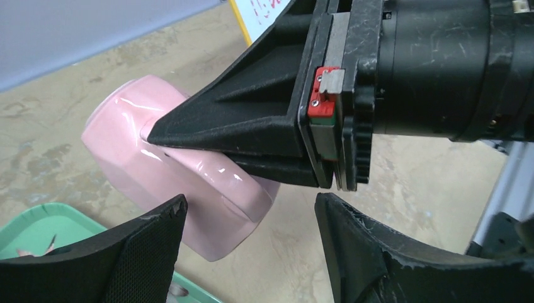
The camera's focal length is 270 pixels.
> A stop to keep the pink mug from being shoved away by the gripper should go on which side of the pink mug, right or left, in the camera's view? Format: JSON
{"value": "left"}
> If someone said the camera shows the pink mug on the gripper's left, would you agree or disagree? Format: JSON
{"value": "agree"}
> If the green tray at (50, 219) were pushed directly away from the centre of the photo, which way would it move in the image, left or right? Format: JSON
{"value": "left"}
